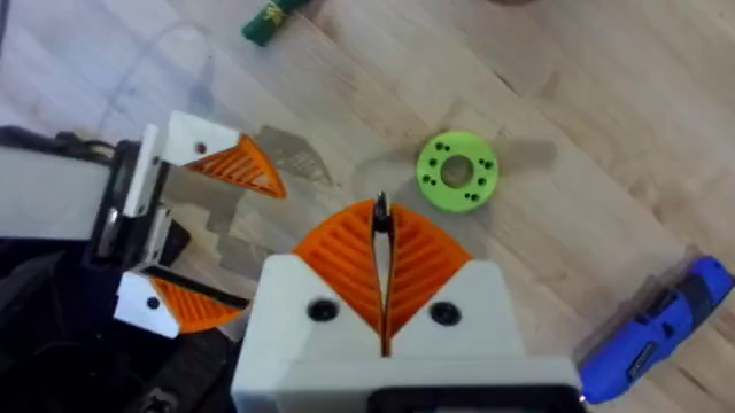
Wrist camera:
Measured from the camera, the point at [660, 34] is 0.44 metres away.
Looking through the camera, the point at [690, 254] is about 0.47 metres away.
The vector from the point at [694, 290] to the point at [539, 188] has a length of 0.19 metres.
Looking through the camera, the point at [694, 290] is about 0.45 metres away.
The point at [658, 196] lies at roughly 0.47 metres from the camera.
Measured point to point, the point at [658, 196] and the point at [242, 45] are 0.50 metres apart.
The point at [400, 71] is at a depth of 0.47 metres.
